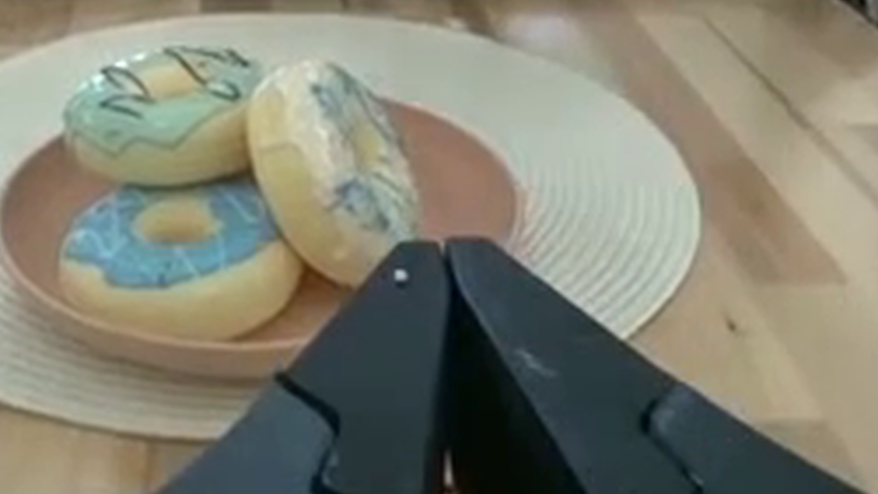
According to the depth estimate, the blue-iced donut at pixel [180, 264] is 0.367 meters from the camera.
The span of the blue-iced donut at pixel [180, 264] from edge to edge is 0.077 meters.
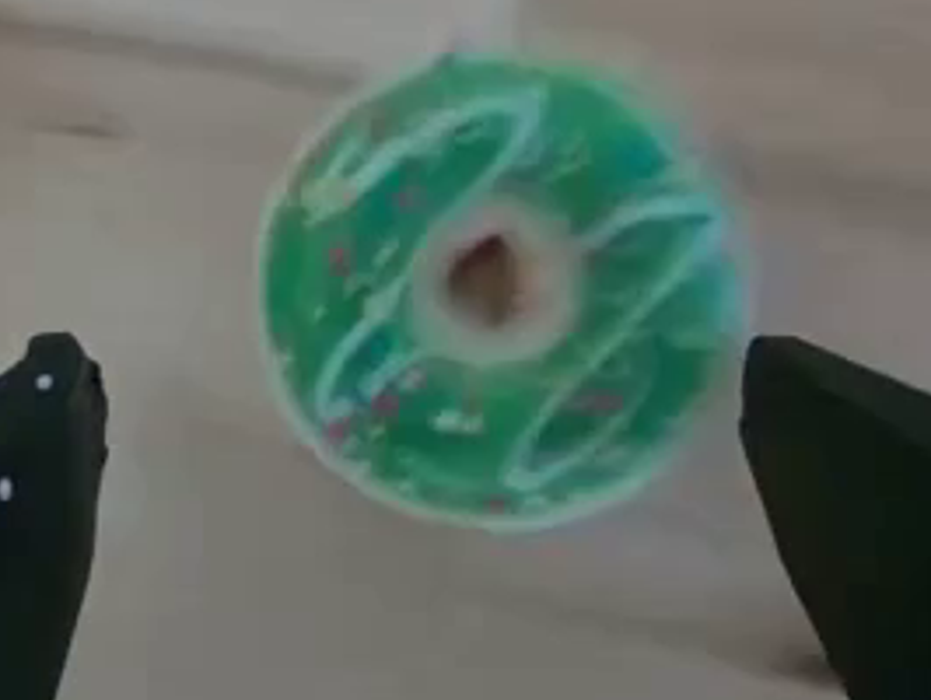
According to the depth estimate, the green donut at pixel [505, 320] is 0.113 meters from the camera.
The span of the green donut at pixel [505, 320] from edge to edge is 0.047 meters.
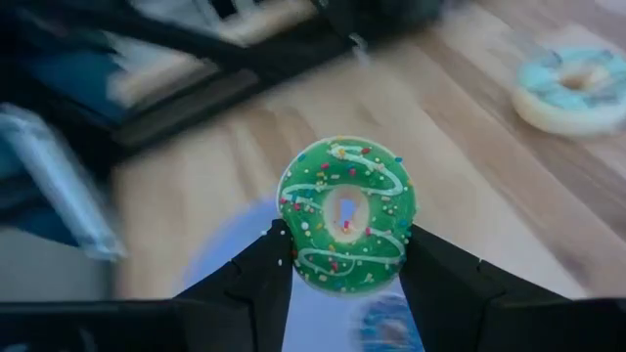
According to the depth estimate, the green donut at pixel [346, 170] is 0.092 meters from the camera.
